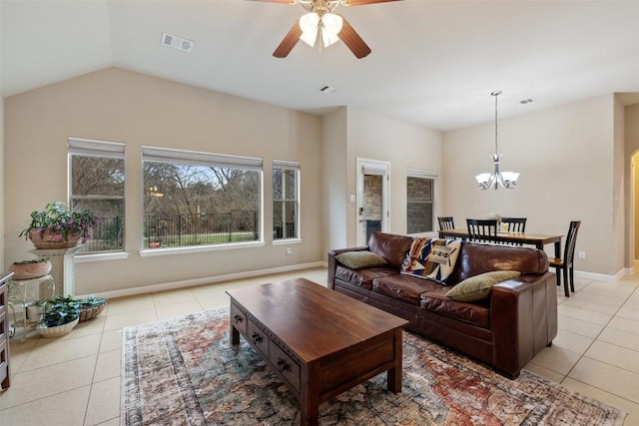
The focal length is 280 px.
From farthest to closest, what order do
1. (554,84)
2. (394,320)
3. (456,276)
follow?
(554,84)
(456,276)
(394,320)

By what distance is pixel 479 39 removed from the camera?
3061mm

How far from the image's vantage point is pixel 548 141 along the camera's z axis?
17.0 feet

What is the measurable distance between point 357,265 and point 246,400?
1883 millimetres

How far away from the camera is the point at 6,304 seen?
1.95 m

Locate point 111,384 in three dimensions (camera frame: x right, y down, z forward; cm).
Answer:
(-147, 121, 200)

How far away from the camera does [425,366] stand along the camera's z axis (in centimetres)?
216

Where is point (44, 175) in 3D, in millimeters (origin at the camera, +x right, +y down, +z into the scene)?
(-3284, -453, 3398)

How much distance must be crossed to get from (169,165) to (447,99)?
462 cm

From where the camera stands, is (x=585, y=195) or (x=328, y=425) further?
(x=585, y=195)

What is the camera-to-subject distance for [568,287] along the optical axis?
4.00 m

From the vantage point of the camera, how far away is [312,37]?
81.7 inches

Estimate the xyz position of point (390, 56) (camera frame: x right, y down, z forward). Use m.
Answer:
(0.86, -1.89, 3.43)

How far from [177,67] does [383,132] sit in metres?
3.76

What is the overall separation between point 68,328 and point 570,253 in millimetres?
6073

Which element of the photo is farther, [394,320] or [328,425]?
[394,320]

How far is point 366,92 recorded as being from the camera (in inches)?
178

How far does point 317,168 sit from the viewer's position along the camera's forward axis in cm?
565

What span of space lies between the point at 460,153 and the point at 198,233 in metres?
5.84

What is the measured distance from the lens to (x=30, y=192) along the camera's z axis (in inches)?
131

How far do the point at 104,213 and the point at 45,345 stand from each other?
1797 millimetres

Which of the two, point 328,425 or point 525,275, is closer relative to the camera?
point 328,425

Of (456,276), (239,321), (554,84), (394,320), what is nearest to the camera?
(394,320)
